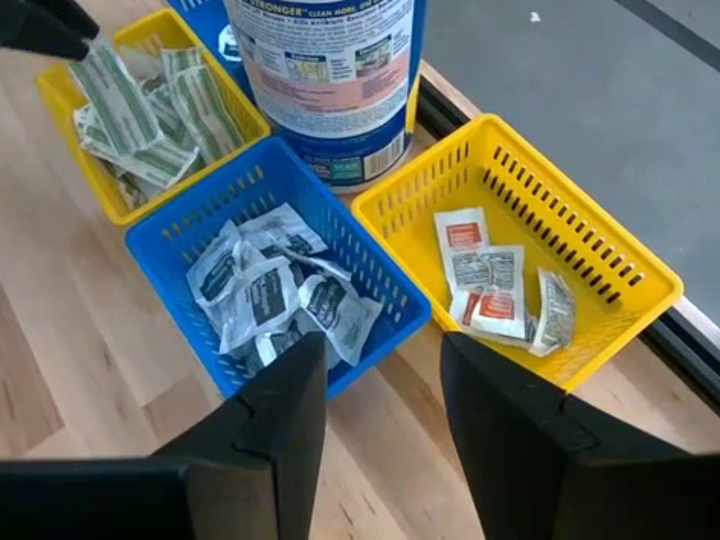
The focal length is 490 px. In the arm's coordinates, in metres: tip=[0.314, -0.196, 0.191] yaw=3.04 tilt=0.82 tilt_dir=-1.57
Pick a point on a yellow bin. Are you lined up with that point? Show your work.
Yellow bin: pixel (481, 168)
Going straight down, the gripper lands at: (396, 447)
Gap right in the picture ≈ 0.065 m
Gap up in the picture ≈ 0.178 m
Picture right, in the arm's axes = (cos(yaw), sin(yaw)) = (cos(3.04), sin(3.04)) = (-0.995, 0.101)
Picture up, in the arm's axes = (-sin(yaw), cos(yaw)) = (-0.101, -0.995)
Move = gap right × picture right + gap up × picture up = 0.065 × (-0.995, 0.101) + 0.178 × (-0.101, -0.995) = (-0.083, -0.171) m
Goal = tip + move = (0.314, -0.196) + (-0.083, -0.171) = (0.231, -0.367) m
Length of the move = √((-0.083)² + (-0.171)²) = 0.190 m
Lined up (within 0.02 m)? 0.190 ≥ 0.02, so no
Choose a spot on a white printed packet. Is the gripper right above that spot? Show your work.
White printed packet: pixel (342, 311)
Going straight down, the gripper lands at: (396, 447)
Gap right in the picture ≈ -0.029 m
Gap up in the picture ≈ 0.073 m
Picture right, in the arm's axes = (cos(yaw), sin(yaw)) = (cos(3.04), sin(3.04)) = (-0.995, 0.101)
Picture up, in the arm's axes = (-sin(yaw), cos(yaw)) = (-0.101, -0.995)
Move = gap right × picture right + gap up × picture up = -0.029 × (-0.995, 0.101) + 0.073 × (-0.101, -0.995) = (0.021, -0.076) m
Goal = tip + move = (0.314, -0.196) + (0.021, -0.076) = (0.335, -0.272) m
Length of the move = √(0.021² + (-0.076)²) = 0.079 m
Lined up (within 0.02 m)? 0.079 ≥ 0.02, so no
